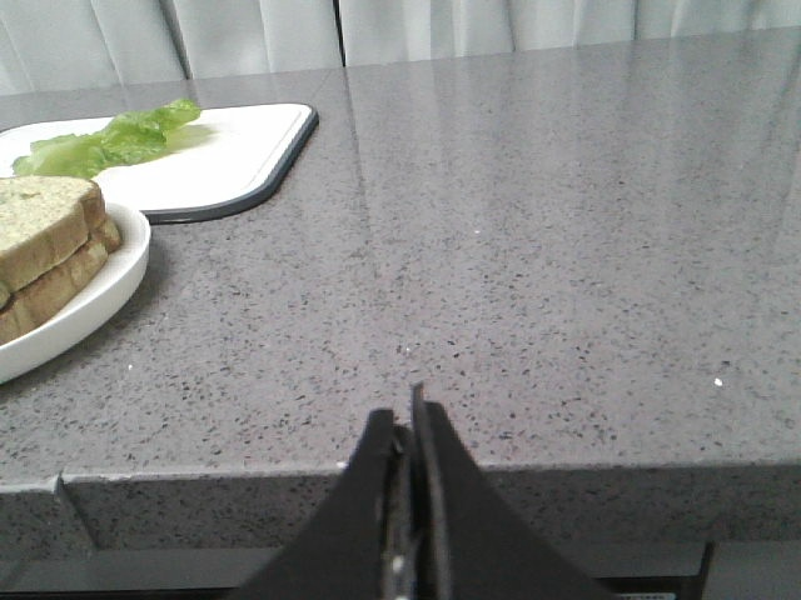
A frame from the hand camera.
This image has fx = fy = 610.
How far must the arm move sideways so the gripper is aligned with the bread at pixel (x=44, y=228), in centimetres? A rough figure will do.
17 centimetres to the left.
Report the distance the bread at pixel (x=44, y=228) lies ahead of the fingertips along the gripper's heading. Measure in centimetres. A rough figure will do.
Around 18 centimetres forward.
